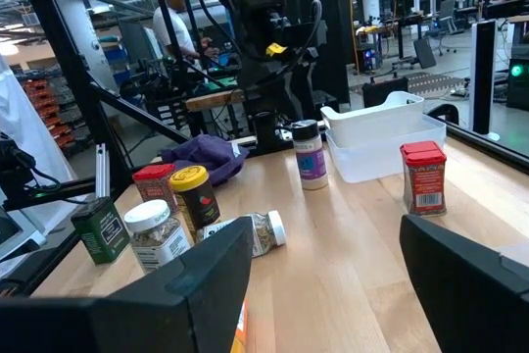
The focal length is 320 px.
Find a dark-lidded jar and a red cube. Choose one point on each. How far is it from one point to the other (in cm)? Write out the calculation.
Dark-lidded jar: pixel (310, 152), depth: about 52.6 cm
Red cube: pixel (421, 176), depth: about 39.4 cm
Difference across the image: about 14.0 cm
Depth difference = 52.6 - 39.4 = 13.2 cm
Total distance = sqrt(difference across the image^2 + depth difference^2) = sqrt(14.0^2 + 13.2^2) = 19.2 cm
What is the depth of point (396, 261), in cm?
35.6
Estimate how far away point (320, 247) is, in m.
0.403
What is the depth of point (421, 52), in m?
4.302
